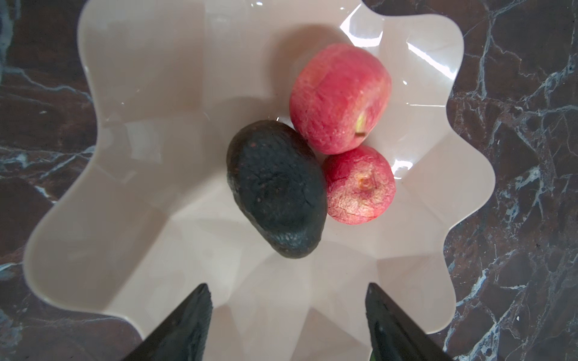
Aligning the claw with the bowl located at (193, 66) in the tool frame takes 50mm left and 90mm up.
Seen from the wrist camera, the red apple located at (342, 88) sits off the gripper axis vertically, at 80mm up.
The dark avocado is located 53mm from the end effector's fingertips.
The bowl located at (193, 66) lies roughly 118mm from the fingertips.
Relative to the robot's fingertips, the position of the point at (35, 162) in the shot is higher.
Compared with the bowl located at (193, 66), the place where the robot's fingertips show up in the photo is lower.
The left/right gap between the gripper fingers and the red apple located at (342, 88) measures 28mm right.
